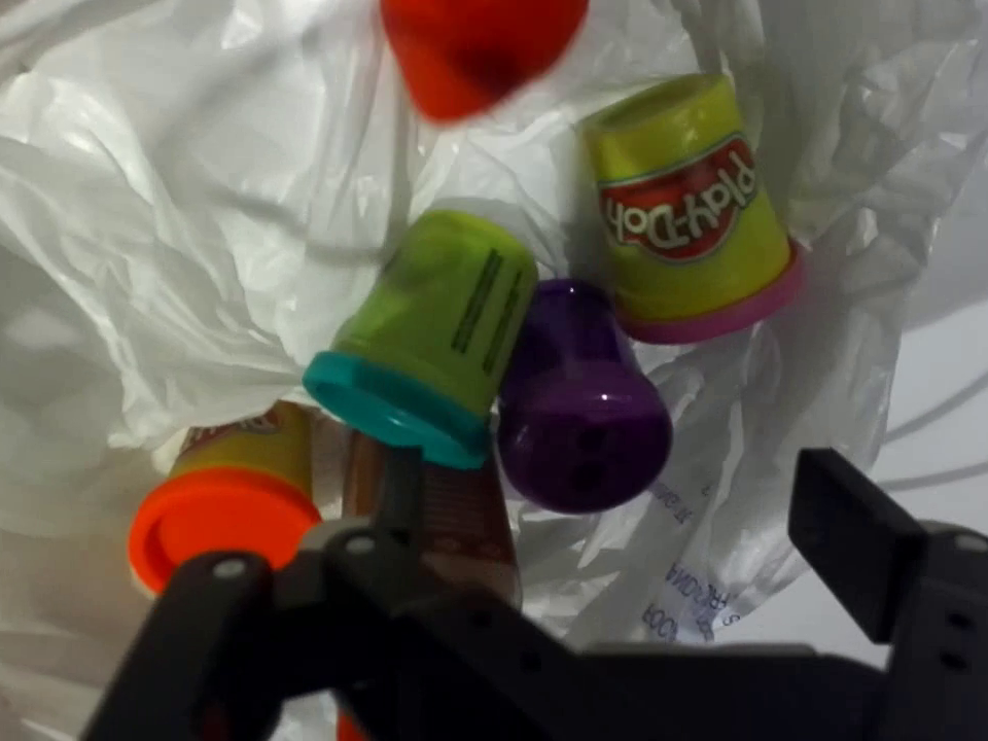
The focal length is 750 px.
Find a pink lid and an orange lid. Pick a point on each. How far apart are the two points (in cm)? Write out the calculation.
Pink lid: pixel (721, 319), depth ~ 18.7 cm
Orange lid: pixel (225, 516), depth ~ 19.7 cm
Offset across the image ~ 13.6 cm
Depth offset = 19.7 - 18.7 = 1.0 cm
Total distance = sqrt(offset across the image**2 + depth offset**2) = sqrt(13.6**2 + 1.0**2) = 13.6 cm
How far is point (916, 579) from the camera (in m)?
0.102
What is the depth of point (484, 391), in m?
0.183
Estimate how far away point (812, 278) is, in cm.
19.2
